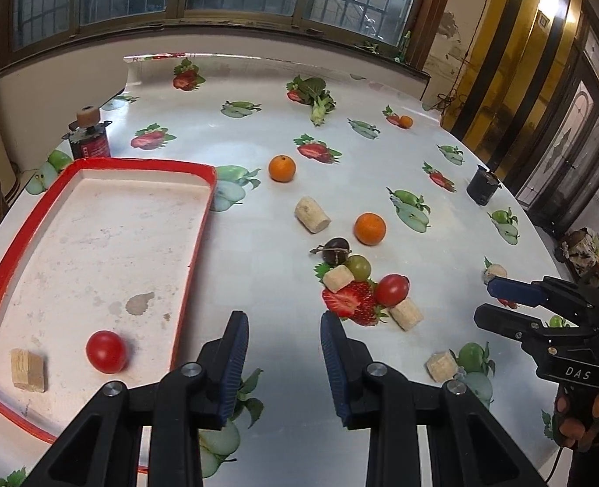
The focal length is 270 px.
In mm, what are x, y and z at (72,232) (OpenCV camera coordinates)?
(-244, -14, 214)

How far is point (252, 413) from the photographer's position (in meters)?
0.166

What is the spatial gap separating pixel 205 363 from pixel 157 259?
0.584ft

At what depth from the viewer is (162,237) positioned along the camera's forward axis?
0.244m

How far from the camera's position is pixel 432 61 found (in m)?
1.136

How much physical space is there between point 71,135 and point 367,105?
662mm

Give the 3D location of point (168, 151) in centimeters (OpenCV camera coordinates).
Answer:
(-18.7, -13.4, 34.2)

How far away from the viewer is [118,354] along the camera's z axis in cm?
14.4

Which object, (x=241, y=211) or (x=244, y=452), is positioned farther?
(x=241, y=211)

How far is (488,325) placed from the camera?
0.148m

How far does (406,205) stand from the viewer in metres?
0.384

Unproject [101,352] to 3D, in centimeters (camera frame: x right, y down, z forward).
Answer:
(-13.4, 7.4, 13.6)

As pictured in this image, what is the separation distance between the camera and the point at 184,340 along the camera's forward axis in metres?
0.188

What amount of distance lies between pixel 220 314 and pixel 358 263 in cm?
13.6

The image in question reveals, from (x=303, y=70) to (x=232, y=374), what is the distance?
2.164 feet

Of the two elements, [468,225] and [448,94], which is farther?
[448,94]

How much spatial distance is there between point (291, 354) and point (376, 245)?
0.550 feet

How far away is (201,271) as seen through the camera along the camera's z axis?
233 mm

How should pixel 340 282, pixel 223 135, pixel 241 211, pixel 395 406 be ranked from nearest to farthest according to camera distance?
pixel 395 406 < pixel 340 282 < pixel 241 211 < pixel 223 135

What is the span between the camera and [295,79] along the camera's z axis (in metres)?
0.568

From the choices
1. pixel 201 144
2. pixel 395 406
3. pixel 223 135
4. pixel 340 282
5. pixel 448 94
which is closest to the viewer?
pixel 395 406

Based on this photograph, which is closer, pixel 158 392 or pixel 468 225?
pixel 158 392

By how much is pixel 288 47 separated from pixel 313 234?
4.095 ft
